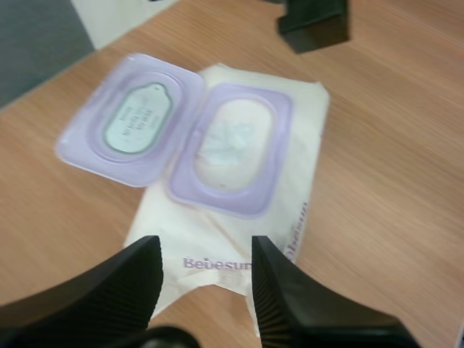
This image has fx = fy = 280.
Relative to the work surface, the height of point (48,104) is 0 centimeters.
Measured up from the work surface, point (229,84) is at 7 centimeters.
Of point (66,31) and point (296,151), point (66,31) is lower.
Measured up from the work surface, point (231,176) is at 8 centimeters.
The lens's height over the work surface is 24 centimeters.
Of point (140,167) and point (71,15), point (140,167) is higher.
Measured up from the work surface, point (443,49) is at 0 centimeters.
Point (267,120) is 8 centimeters above the work surface.
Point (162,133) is 7 centimeters above the work surface.
